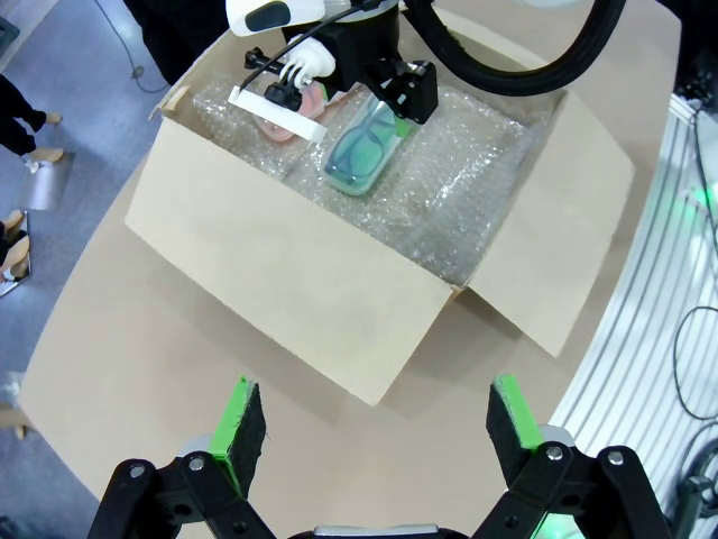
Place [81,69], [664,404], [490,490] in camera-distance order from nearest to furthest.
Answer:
[490,490], [664,404], [81,69]

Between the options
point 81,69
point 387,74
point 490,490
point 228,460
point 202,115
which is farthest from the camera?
point 81,69

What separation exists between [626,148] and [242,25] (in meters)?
0.490

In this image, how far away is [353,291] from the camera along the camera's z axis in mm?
345

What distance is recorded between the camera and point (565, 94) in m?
0.353

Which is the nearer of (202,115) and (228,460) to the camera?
(228,460)

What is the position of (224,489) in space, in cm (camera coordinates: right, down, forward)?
(-3.2, 5.0, 8.4)

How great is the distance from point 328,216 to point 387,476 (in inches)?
10.78

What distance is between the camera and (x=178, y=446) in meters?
0.412

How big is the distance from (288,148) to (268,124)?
3.9 centimetres

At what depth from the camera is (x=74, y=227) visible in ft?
4.937

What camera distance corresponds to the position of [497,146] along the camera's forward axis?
0.446 m

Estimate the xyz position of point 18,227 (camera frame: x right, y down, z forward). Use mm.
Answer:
(-1680, -238, 1495)

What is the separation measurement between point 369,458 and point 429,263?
21.6 centimetres

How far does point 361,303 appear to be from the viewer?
1.130ft

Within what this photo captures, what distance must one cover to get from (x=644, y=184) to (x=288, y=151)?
46.4 cm

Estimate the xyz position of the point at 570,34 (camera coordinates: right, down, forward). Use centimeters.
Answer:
(32.7, -37.2, 49.0)

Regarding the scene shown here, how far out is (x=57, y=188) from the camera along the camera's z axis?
5.113 ft

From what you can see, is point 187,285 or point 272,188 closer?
point 272,188

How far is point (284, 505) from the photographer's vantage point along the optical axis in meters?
0.393

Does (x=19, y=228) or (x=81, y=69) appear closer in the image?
(x=19, y=228)

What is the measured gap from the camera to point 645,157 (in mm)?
446

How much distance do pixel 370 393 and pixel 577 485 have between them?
278 millimetres
